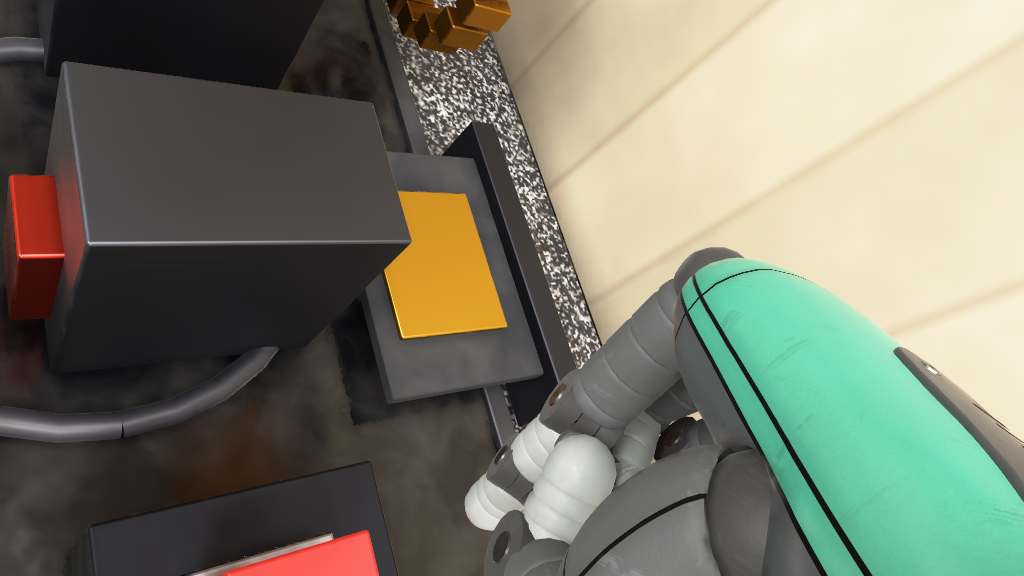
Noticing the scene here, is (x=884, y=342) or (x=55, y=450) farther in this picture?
(x=55, y=450)

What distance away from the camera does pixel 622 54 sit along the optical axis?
0.64 metres

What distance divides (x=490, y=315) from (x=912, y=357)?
438mm

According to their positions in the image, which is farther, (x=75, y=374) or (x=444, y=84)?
(x=444, y=84)

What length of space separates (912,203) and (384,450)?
0.39 meters

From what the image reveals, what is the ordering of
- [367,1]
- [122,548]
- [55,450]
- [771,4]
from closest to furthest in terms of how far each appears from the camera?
[122,548] < [55,450] < [771,4] < [367,1]

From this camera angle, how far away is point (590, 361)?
15.8cm

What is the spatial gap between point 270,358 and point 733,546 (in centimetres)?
41.5

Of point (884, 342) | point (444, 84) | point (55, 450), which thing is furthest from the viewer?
point (444, 84)

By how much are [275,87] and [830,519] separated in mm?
537

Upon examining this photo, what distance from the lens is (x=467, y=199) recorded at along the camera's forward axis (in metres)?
0.58

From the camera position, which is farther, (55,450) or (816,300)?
(55,450)

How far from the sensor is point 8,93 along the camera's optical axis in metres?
0.44

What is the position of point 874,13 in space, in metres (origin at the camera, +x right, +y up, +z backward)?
(0.245, 0.185, -0.468)

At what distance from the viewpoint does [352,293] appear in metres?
0.41

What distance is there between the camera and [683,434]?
0.18 metres

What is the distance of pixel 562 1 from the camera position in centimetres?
69.5

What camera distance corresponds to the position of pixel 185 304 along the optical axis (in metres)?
0.35

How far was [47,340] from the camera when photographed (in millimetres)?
389

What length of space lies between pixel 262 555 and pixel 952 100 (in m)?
0.48

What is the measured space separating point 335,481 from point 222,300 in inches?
4.50

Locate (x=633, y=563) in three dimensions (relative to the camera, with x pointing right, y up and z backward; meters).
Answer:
(0.017, -0.038, -0.096)

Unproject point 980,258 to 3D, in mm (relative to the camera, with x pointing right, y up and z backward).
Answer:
(289, 18, -428)
